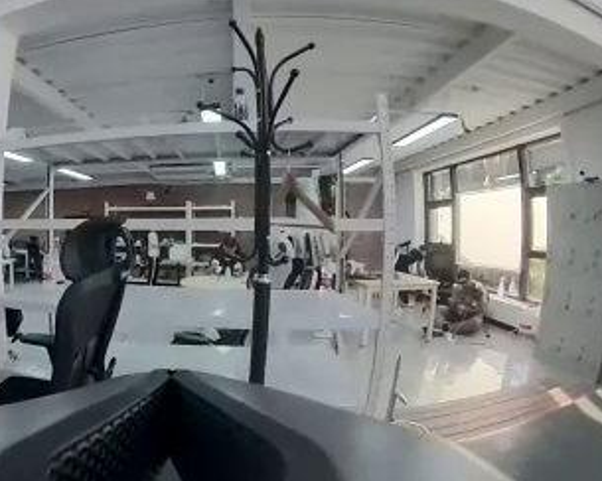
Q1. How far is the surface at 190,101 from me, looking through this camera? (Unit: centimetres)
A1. That's 288.6 cm.

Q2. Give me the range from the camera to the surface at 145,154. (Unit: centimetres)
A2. 153.8 cm or so.

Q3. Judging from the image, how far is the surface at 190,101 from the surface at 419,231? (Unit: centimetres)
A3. approx 414.4 cm

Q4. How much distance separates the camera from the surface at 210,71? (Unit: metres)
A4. 2.371 m from the camera.

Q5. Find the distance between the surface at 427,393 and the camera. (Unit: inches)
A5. The surface at 427,393 sits about 101.8 in away.

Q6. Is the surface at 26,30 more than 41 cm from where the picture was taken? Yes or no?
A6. Yes.

